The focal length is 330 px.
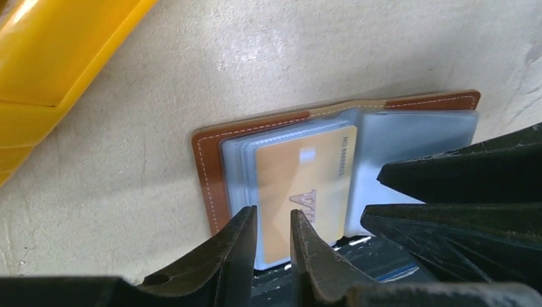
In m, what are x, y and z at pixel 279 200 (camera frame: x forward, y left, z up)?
(0.181, -0.005, -0.026)

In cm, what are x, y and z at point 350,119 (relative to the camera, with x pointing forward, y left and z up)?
(17.0, -4.2, 1.8)

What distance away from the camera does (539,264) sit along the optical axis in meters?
0.112

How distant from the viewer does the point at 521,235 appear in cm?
10.4

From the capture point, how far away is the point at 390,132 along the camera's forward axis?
0.178m

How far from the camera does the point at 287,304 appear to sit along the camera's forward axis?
251mm

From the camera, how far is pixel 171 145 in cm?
15.2

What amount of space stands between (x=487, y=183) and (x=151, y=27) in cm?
15.8

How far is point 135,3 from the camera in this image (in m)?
0.087

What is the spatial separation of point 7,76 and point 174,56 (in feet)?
0.205

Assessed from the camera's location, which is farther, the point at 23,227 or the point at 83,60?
the point at 23,227

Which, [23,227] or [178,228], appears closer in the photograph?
[23,227]

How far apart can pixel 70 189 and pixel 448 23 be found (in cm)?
19.9

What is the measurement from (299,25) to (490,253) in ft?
0.396

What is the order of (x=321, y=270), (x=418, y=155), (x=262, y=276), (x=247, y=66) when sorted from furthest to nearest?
(x=262, y=276)
(x=418, y=155)
(x=247, y=66)
(x=321, y=270)

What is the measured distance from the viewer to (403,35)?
0.525 ft

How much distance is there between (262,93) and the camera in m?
0.153

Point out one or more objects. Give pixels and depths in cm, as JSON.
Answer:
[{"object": "gold-orange card", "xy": [305, 181], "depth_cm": 18.0}]
